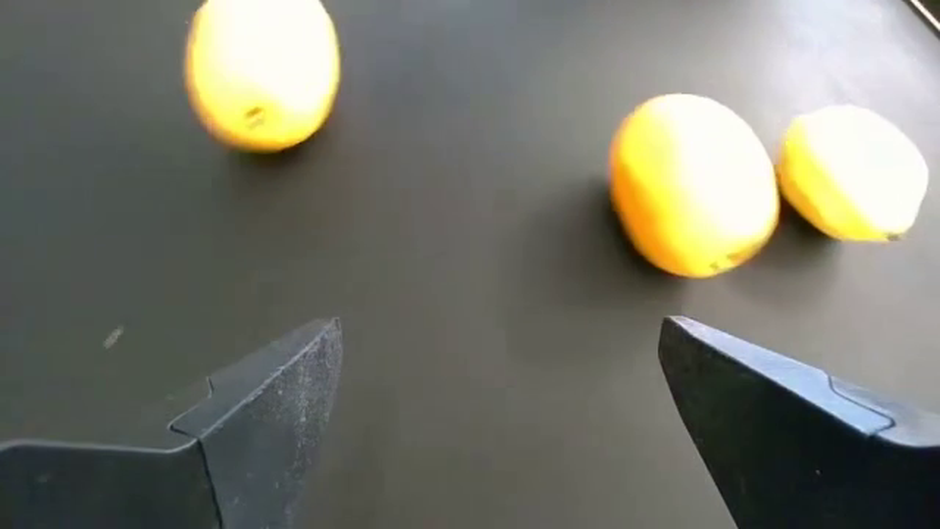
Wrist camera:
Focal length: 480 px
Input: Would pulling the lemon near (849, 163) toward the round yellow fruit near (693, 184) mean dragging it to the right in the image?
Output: no
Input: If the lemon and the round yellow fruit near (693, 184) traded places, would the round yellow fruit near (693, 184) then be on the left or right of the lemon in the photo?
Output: right
